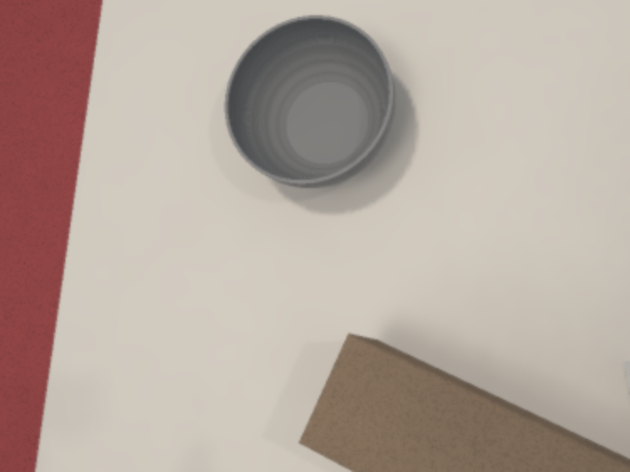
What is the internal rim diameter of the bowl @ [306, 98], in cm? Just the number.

8.4

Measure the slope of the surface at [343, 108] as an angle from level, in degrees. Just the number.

0

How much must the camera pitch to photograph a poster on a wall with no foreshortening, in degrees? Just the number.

72

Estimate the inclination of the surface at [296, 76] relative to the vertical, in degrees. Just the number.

44

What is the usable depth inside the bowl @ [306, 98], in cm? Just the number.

4.1

